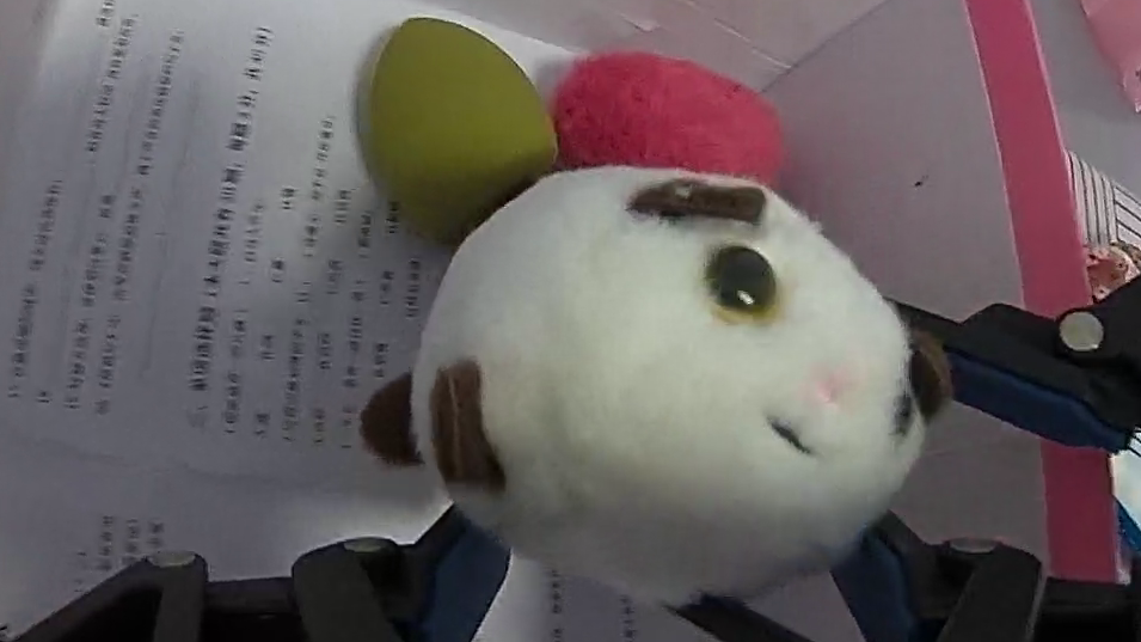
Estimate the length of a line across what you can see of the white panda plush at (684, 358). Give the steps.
Actual size ≈ 5.9 cm
Edge pixels: (554, 567), (784, 200)
Size in the image = sqrt((784 - 554)^2 + (567 - 200)^2) = 433 px
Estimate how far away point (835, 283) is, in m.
0.119
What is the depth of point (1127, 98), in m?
0.957
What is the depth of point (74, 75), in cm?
16.3
